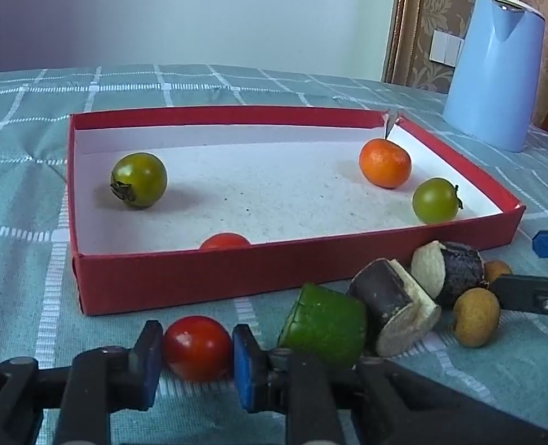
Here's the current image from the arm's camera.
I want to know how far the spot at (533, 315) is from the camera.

Approx. 22.3 cm

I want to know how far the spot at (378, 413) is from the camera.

Approx. 7.7 cm

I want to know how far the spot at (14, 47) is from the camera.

Approx. 101.2 cm

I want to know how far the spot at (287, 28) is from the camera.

Approx. 108.6 cm

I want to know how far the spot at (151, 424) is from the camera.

Approx. 12.9 cm

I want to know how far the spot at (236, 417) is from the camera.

Approx. 13.9 cm

